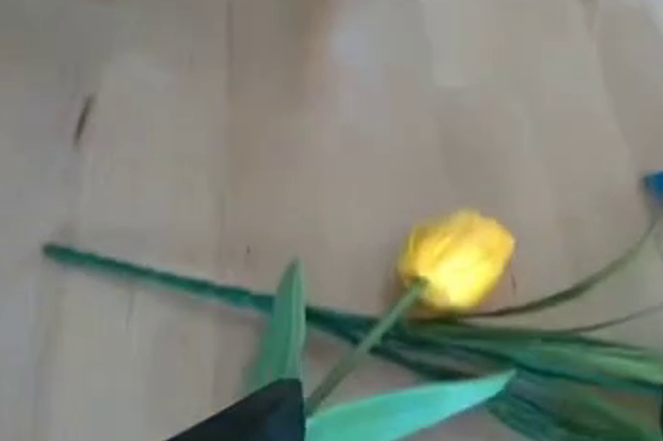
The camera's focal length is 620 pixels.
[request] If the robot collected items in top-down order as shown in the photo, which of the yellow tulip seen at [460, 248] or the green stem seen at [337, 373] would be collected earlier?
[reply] the yellow tulip
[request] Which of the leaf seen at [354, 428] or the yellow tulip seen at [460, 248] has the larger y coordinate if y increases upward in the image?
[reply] the yellow tulip
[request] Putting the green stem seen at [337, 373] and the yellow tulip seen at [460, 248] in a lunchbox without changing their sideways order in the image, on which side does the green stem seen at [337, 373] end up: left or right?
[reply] left
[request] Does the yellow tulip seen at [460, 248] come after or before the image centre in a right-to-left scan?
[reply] before
